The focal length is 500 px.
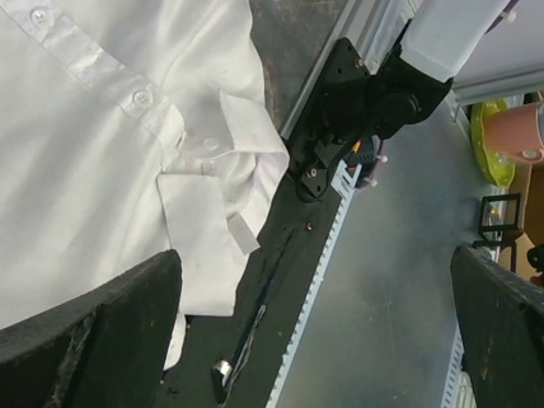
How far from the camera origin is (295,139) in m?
0.503

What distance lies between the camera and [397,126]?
18.88 inches

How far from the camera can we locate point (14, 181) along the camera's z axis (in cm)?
30.9

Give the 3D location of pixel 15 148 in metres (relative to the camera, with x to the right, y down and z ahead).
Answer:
(-0.153, -0.034, 0.312)

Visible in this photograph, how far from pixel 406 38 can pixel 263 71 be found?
0.458 ft

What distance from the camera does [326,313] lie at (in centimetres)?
52.4

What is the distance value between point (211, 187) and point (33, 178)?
0.410ft

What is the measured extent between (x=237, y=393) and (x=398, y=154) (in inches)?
15.26

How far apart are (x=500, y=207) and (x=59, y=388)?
89.6 cm

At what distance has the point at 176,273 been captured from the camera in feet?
0.471

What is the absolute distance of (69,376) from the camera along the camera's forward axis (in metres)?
0.085

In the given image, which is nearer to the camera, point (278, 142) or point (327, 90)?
point (278, 142)

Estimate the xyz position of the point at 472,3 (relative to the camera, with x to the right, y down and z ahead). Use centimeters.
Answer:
(16.0, -16.0, 37.8)

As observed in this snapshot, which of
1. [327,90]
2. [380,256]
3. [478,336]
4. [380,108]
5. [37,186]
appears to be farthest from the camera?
[380,256]

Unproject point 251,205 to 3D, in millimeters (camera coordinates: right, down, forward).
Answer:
(-17, 1, 443)

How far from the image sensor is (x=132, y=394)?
113 mm

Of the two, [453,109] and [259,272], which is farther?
[453,109]

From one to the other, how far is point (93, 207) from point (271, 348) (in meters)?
0.215

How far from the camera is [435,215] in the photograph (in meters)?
0.735

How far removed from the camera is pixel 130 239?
359mm

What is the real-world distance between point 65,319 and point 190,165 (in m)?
0.307

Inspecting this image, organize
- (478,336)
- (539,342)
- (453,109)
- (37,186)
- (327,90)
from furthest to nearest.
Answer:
(453,109), (327,90), (37,186), (478,336), (539,342)
